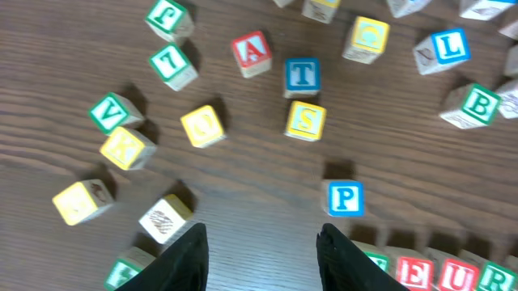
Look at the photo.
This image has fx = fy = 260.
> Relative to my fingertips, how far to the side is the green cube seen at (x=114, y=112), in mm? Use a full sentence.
The left/right displacement of the green cube seen at (x=114, y=112) relative to the tool tip is 134 mm to the left.
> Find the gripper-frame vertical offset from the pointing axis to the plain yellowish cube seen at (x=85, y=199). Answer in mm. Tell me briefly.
Move the gripper 75 mm down.
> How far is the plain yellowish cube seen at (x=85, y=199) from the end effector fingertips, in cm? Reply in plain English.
Straight-line range from the fingertips to the plain yellowish cube seen at (x=85, y=199): 21.1 cm.
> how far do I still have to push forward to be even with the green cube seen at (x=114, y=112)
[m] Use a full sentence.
The axial distance from the jaws to the green cube seen at (x=114, y=112) is 0.158 m.
